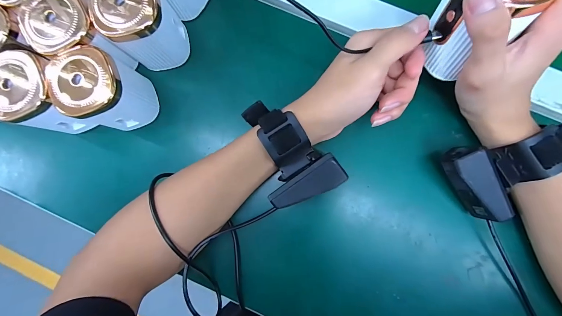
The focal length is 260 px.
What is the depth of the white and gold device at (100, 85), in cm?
24.0
